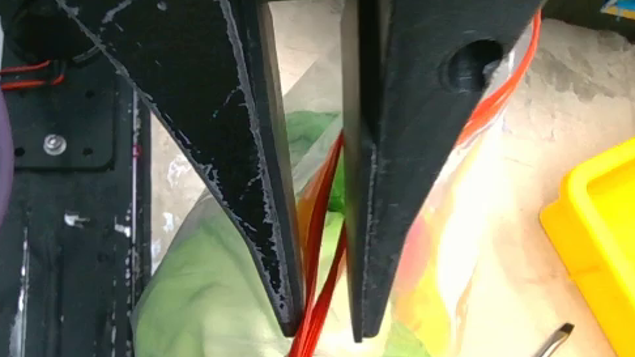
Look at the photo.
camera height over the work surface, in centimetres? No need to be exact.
The camera is at 35 centimeters.
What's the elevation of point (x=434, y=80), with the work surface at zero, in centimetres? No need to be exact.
It's 29 centimeters up.
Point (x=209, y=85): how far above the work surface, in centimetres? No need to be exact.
It's 29 centimeters up.
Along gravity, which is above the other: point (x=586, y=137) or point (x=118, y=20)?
It's point (x=118, y=20).
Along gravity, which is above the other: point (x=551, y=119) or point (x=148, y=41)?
Point (x=148, y=41) is higher.
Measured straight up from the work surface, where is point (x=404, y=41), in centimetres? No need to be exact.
It's 30 centimeters up.
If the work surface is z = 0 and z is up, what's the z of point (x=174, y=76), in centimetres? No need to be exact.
Its height is 29 centimeters.
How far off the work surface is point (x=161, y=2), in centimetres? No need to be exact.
Its height is 30 centimeters.
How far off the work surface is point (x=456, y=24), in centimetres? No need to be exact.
Its height is 30 centimeters.
